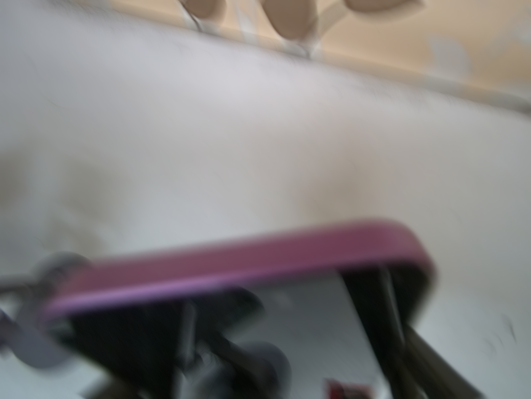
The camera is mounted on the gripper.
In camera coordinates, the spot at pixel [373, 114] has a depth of 230 mm.
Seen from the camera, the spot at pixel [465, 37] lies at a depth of 200 mm.
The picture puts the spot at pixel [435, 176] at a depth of 203 mm.
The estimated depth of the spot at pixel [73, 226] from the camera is 239 mm.
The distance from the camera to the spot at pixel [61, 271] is 225 mm.
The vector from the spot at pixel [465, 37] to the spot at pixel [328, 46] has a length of 141 mm.
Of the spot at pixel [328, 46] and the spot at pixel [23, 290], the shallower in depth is the spot at pixel [23, 290].
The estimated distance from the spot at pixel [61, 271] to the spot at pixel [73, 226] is 40 mm.
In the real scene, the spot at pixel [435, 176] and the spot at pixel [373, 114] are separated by 86 mm, point to point.
